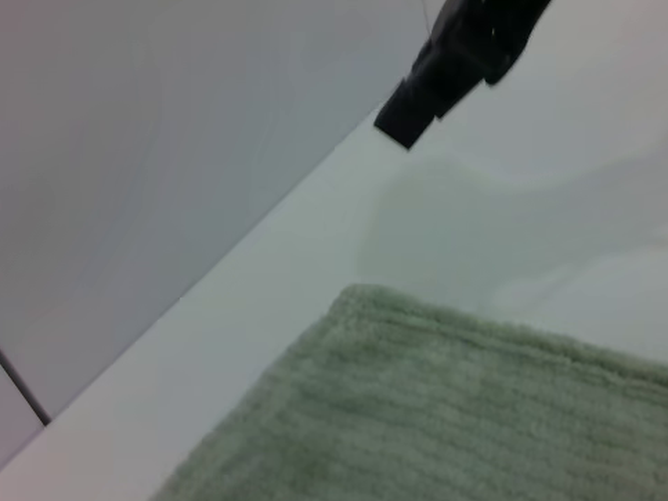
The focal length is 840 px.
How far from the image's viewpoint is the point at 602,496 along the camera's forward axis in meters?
0.315

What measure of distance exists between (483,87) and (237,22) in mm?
192

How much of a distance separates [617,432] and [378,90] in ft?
1.069

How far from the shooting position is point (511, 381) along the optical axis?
36.7 cm

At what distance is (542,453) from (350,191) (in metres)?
0.232

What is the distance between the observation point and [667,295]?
39.1cm

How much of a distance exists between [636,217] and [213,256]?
9.24 inches

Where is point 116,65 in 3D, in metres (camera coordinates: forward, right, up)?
(0.412, -0.105, 0.089)

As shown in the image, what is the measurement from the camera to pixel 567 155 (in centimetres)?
49.7

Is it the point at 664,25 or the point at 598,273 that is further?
the point at 664,25

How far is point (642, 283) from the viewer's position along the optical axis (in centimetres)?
40.1

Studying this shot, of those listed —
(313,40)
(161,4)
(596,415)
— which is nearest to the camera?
(596,415)

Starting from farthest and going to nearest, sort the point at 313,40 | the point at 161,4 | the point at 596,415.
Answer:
the point at 313,40 > the point at 161,4 > the point at 596,415

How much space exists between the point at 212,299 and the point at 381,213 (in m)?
0.111

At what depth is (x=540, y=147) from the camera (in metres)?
0.510

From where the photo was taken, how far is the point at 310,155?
1.799ft

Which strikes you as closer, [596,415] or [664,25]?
[596,415]

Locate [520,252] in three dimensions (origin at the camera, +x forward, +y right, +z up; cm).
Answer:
(43.9, 9.7, -0.1)

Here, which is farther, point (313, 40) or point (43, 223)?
point (313, 40)

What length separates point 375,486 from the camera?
340 mm

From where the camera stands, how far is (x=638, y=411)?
34.0 centimetres

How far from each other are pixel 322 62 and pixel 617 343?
0.262m

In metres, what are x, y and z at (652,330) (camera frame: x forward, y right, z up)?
(0.377, 0.141, -0.035)
